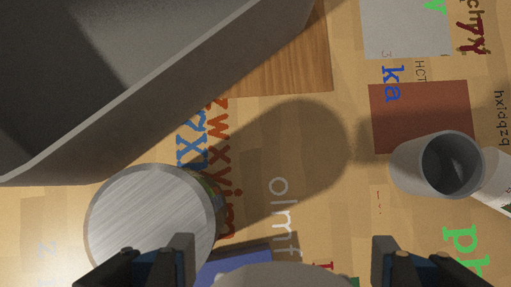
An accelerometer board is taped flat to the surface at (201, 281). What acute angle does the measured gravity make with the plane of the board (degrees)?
90
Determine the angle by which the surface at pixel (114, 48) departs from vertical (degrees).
90
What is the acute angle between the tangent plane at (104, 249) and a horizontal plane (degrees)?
0
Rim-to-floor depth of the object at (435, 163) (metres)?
0.054
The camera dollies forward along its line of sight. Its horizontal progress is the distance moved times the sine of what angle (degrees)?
6
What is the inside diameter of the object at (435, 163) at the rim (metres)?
0.045
